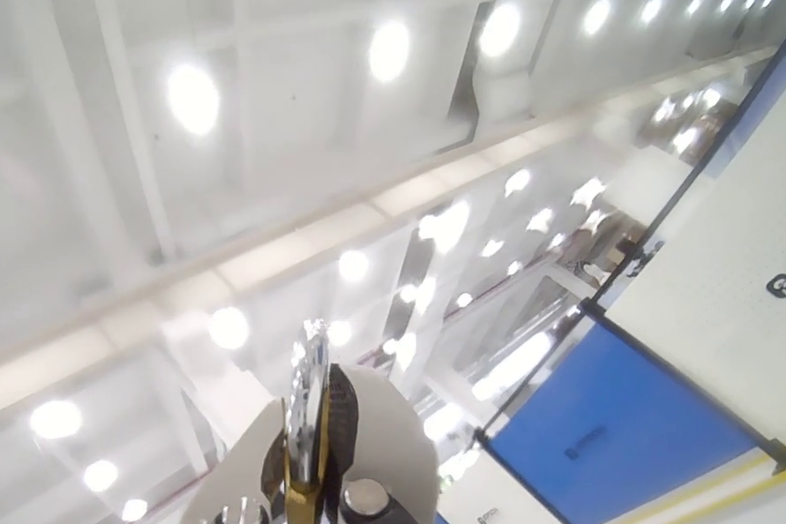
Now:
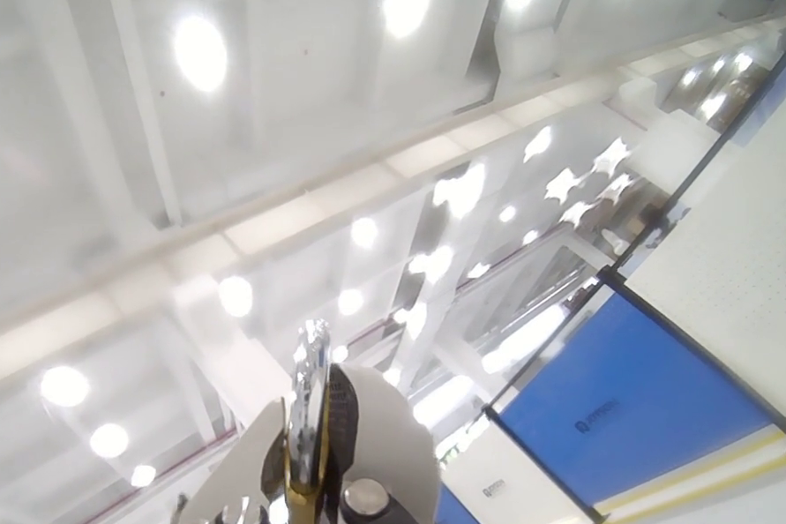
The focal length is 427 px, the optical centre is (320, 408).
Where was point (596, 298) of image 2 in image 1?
[580, 327]
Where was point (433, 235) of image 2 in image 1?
[420, 268]
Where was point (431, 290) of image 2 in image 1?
[420, 320]
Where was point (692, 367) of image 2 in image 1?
[675, 392]
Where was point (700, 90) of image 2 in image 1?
[671, 126]
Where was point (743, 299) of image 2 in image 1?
[720, 326]
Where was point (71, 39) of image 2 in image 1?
[68, 86]
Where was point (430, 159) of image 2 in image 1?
[415, 197]
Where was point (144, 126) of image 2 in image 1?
[138, 168]
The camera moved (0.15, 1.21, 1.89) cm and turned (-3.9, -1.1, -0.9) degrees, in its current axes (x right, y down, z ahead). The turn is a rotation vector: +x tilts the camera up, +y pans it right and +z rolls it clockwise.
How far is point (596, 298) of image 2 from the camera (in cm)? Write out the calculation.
Same point in image 1: (580, 327)
Lens distortion: small
With the camera's turn undone = (580, 327) rotated by (3.9, 1.1, 0.9) degrees = (597, 300)
Disparity in y = 300 - 298 = 2 px, too small to triangulate
Depth ≈ 223.8 cm
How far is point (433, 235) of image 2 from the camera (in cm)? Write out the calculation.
Same point in image 1: (420, 268)
Lens distortion: small
With the camera's turn undone = (420, 268) rotated by (3.9, 1.1, 0.9) degrees = (434, 236)
Disparity in x = 434 - 433 = 1 px, too small to triangulate
Depth ≈ 464.8 cm
